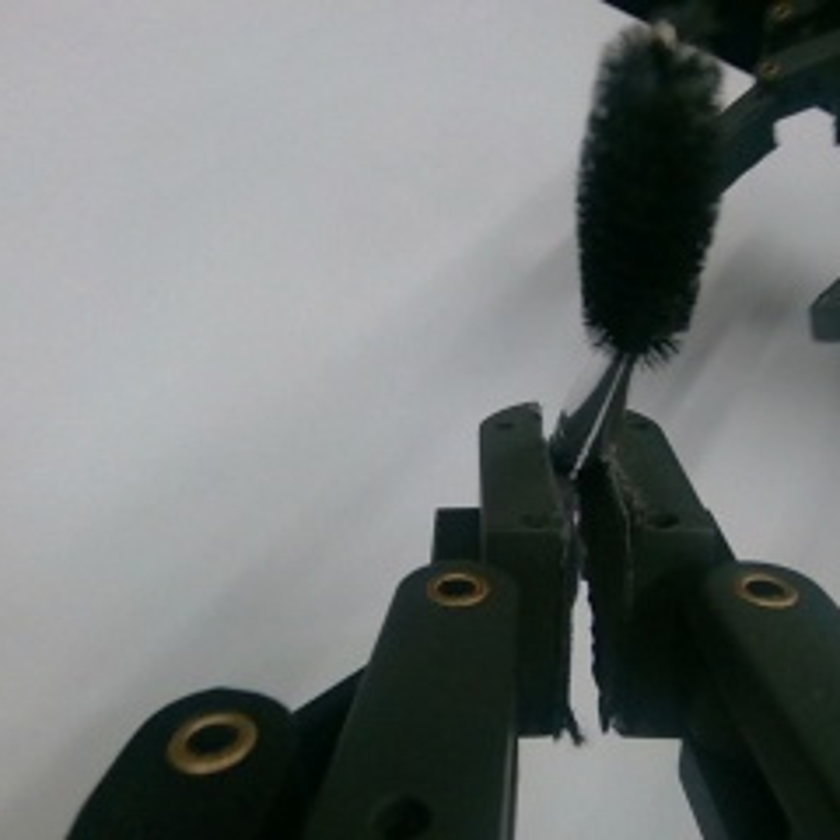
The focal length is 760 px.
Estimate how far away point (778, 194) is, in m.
0.418
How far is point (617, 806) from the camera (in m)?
0.209
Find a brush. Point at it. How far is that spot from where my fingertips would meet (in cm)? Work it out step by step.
Where the fingertips would meet: at (562, 470), depth ≈ 11.4 cm
Brush: at (649, 187), depth ≈ 7.5 cm
Ahead = object depth − fingertip depth = 7.5 − 11.4 = -3.9 cm
Right of the fingertips ≈ 0.5 cm
Down from the fingertips ≈ -3.1 cm
Straight-line distance = √(ahead² + right² + down²) = √((-3.9)² + 0.5² + (-3.1)²) = 5.0 cm
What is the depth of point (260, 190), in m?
0.316
